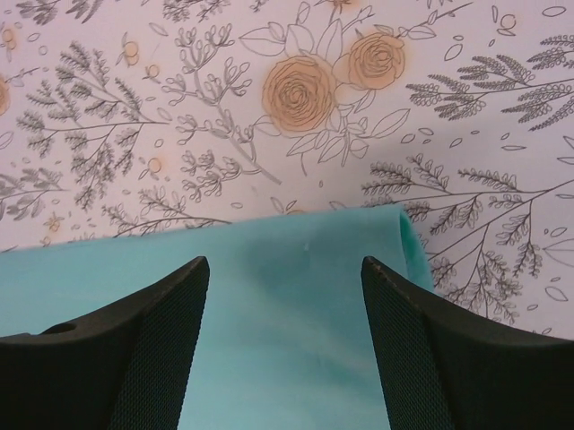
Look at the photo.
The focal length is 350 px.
Q: From the spot where the gripper fingertips meet, where is the orange rose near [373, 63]? I want three numbers in m, along the camera axes x right, y down, z forward.
A: 0.043, -0.094, 0.019
